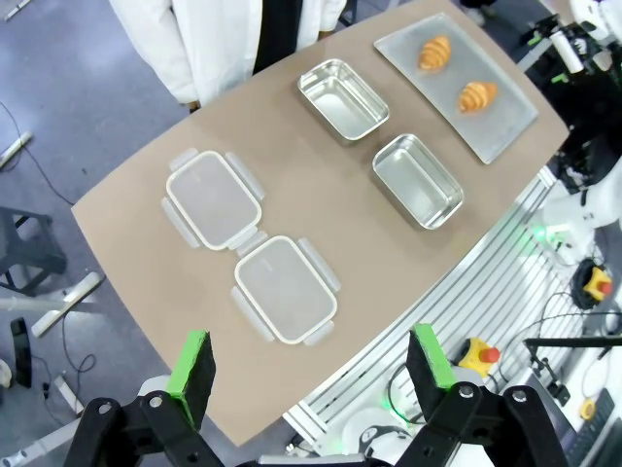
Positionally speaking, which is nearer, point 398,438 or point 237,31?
point 398,438

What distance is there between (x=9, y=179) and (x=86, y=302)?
91.1cm

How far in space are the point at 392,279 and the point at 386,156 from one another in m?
0.252

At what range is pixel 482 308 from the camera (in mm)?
837

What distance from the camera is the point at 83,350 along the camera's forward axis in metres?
1.360

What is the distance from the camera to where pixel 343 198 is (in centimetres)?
69.8

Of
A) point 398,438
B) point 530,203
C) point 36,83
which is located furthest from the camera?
point 36,83

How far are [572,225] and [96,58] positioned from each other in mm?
2410

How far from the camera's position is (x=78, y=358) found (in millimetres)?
1348

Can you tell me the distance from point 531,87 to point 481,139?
0.327 metres

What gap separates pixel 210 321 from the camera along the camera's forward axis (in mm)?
625

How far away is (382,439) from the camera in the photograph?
22.84 inches

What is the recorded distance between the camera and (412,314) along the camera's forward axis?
2.658ft

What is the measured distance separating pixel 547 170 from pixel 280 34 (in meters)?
0.895

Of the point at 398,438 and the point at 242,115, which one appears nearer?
the point at 398,438

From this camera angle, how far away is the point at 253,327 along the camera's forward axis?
63.2 cm

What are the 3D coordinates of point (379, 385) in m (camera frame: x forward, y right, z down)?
(0.770, 0.161, 0.344)

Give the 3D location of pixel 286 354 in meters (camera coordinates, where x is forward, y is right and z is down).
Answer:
(0.629, -0.046, 0.214)

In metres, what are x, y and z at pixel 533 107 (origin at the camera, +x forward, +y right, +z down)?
(0.809, 0.626, -0.370)

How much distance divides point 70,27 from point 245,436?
256.5 centimetres

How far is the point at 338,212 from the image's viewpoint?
0.691 metres

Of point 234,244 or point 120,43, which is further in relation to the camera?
point 120,43

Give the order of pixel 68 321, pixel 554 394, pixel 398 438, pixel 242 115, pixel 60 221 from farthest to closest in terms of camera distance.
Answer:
1. pixel 60 221
2. pixel 68 321
3. pixel 554 394
4. pixel 242 115
5. pixel 398 438
